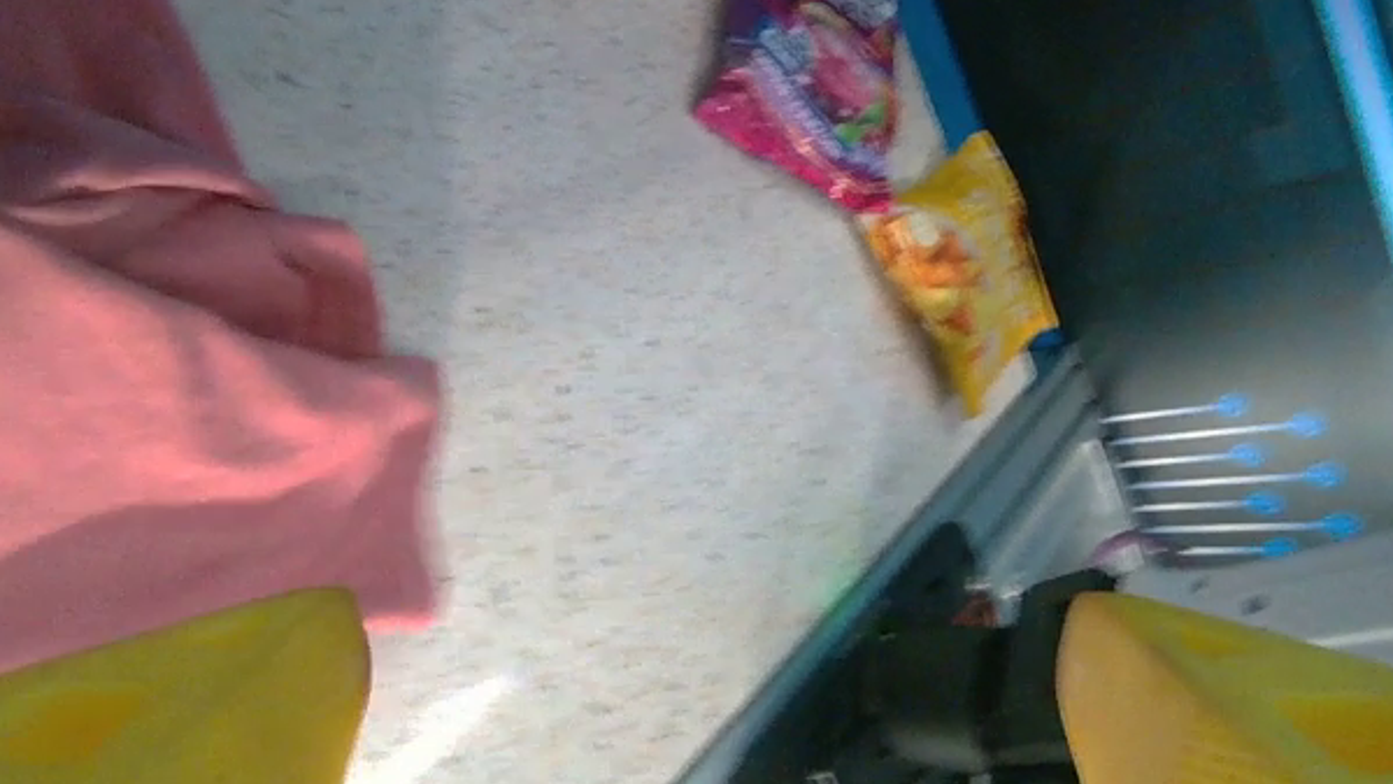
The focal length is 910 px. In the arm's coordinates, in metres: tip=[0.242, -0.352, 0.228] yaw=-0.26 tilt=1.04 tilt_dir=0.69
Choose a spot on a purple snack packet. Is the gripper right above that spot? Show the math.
Purple snack packet: pixel (805, 54)
Going straight down, the gripper lands at: (155, 605)
Gap right in the image ≈ 0.227 m
Gap up in the image ≈ 0.251 m
Image right, in the arm's axes = (cos(yaw), sin(yaw)) = (cos(-0.26), sin(-0.26)) = (0.966, -0.257)
Image up, in the arm's axes = (-sin(yaw), cos(yaw)) = (0.257, 0.966)
Move = gap right × image right + gap up × image up = 0.227 × (0.966, -0.257) + 0.251 × (0.257, 0.966) = (0.284, 0.184) m
Target = tip + move = (0.242, -0.352) + (0.284, 0.184) = (0.526, -0.168) m
Length of the move = √(0.284² + 0.184²) = 0.338 m
Lined up (within 0.02 m)? 0.338 ≥ 0.02, so no
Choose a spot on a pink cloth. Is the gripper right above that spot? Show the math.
Pink cloth: pixel (140, 380)
Going straight down, the gripper lands at: (155, 605)
Gap right in the image ≈ -0.019 m
Gap up in the image ≈ 0.054 m
Image right, in the arm's axes = (cos(yaw), sin(yaw)) = (cos(-0.26), sin(-0.26)) = (0.966, -0.257)
Image up, in the arm's axes = (-sin(yaw), cos(yaw)) = (0.257, 0.966)
Move = gap right × image right + gap up × image up = -0.019 × (0.966, -0.257) + 0.054 × (0.257, 0.966) = (-0.004, 0.057) m
Target = tip + move = (0.242, -0.352) + (-0.004, 0.057) = (0.238, -0.295) m
Length of the move = √((-0.004)² + 0.057²) = 0.057 m
Lined up (within 0.02 m)? 0.057 ≥ 0.02, so no
